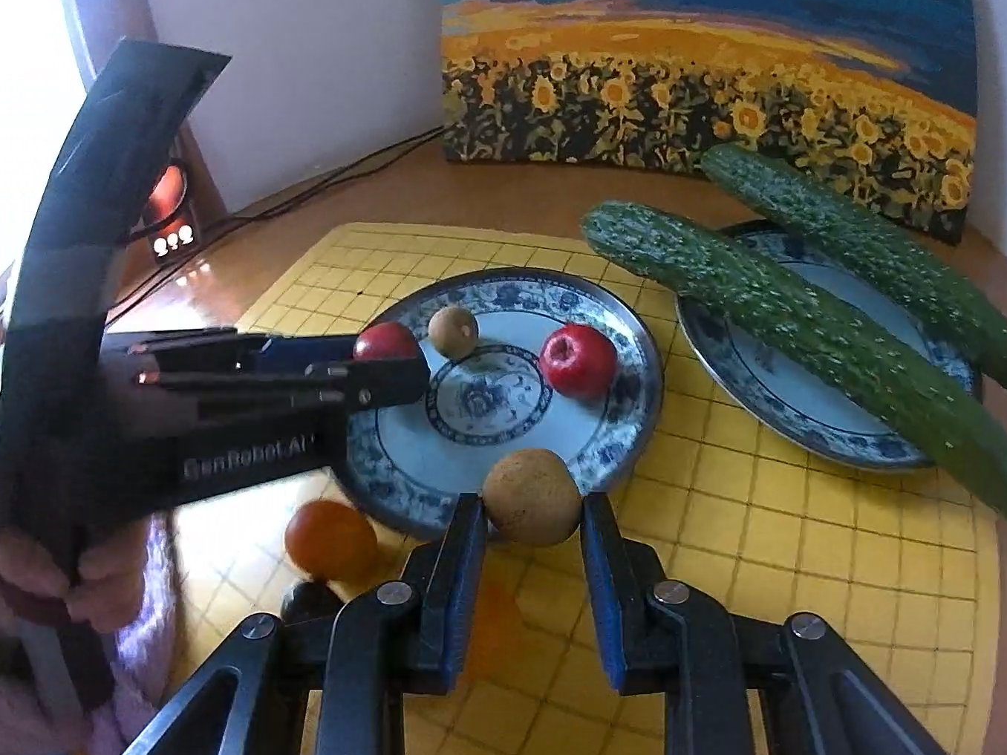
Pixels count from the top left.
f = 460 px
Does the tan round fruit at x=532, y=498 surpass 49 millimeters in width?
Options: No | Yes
No

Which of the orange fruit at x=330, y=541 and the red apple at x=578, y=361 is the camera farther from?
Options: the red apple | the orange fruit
the red apple

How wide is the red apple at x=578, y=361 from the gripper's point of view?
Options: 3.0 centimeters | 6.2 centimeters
3.0 centimeters

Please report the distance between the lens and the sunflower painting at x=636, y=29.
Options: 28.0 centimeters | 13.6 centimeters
28.0 centimeters

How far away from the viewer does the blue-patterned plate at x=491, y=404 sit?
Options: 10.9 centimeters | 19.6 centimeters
19.6 centimeters

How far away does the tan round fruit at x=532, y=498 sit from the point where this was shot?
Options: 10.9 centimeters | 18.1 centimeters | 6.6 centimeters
10.9 centimeters

